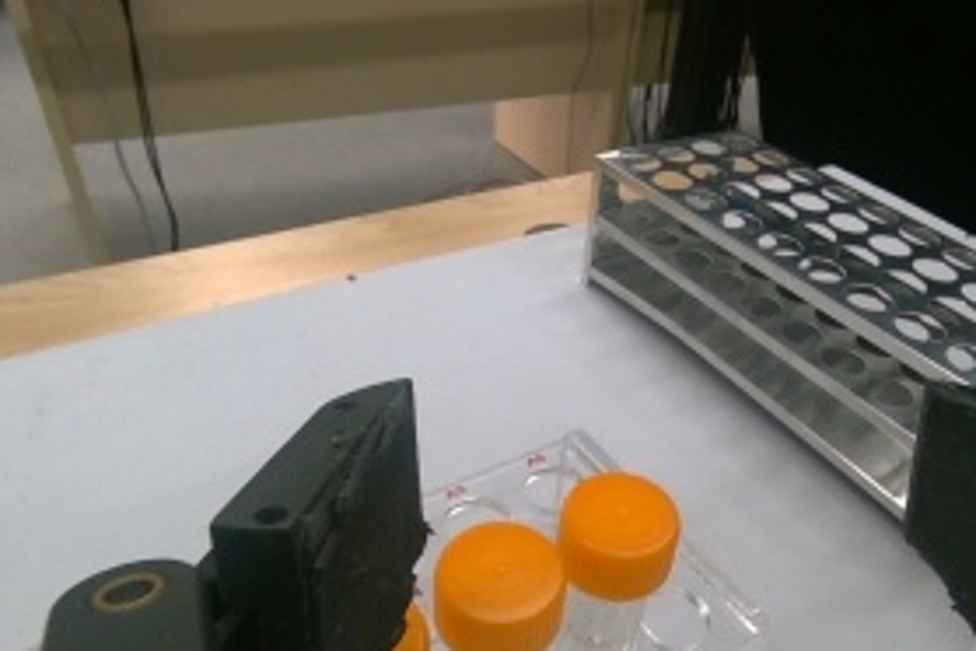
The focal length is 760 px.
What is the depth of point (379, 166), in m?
2.153
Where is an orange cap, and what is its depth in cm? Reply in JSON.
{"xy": [498, 579], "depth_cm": 11.7}
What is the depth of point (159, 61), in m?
1.262
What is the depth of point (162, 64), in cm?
127.0
